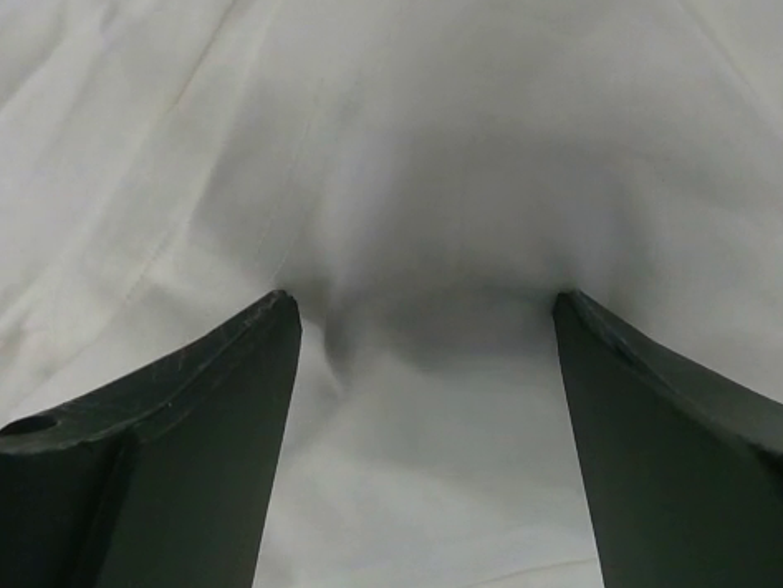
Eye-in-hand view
| approach-axis distance from the gripper tips to the thin fabric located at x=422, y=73 | 28 millimeters |
